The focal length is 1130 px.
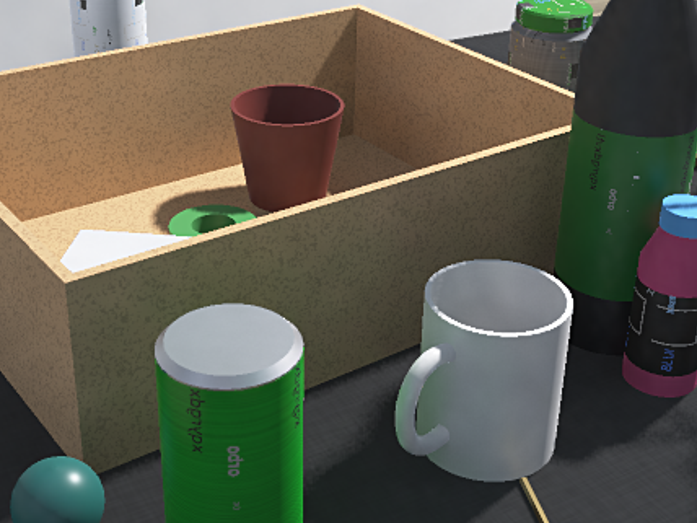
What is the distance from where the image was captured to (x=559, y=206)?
756 millimetres

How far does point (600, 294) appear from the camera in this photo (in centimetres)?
70.1

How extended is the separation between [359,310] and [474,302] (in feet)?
0.246

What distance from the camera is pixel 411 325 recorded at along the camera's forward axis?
715 millimetres

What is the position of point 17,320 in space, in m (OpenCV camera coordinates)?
(-0.184, 0.032, 0.632)

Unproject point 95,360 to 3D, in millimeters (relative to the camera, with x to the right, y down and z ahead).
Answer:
(-128, 50, 578)

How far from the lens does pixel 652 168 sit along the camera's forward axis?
2.151ft

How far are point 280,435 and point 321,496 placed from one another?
4.20 inches

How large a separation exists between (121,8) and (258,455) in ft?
1.942

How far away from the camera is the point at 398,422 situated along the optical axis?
57.4cm

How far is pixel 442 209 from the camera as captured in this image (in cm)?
68.7

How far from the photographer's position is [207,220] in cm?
83.1

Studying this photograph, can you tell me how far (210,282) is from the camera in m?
0.603

